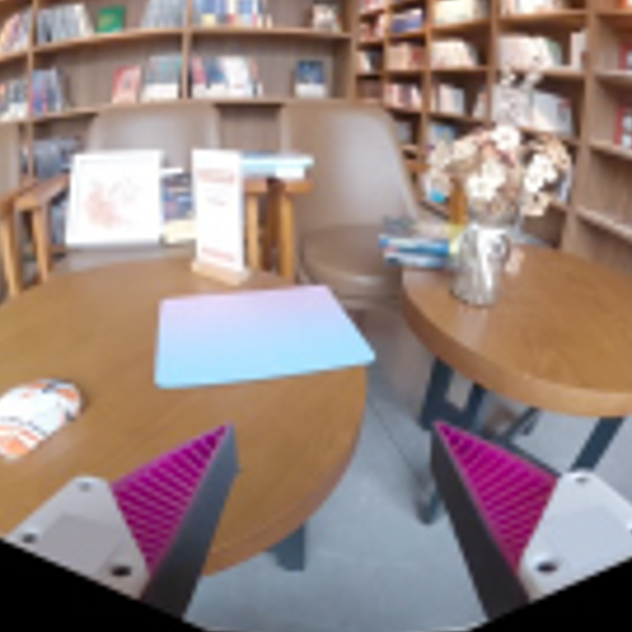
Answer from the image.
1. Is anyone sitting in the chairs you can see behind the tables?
No, the chairs behind the tables are empty.
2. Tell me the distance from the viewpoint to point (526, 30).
approx. 71.9 inches
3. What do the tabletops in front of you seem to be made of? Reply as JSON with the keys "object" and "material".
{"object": "tabletops", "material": "wood"}
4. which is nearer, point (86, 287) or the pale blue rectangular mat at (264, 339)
the pale blue rectangular mat at (264, 339)
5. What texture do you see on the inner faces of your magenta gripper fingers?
They have a row of parallel ridges running across them.
